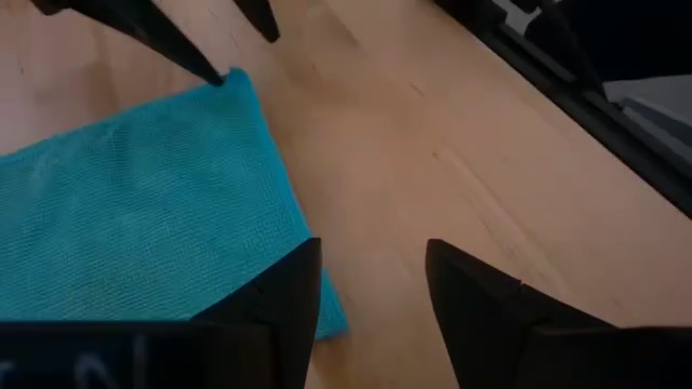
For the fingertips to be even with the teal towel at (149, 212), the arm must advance 5.0cm.
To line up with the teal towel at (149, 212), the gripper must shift left.
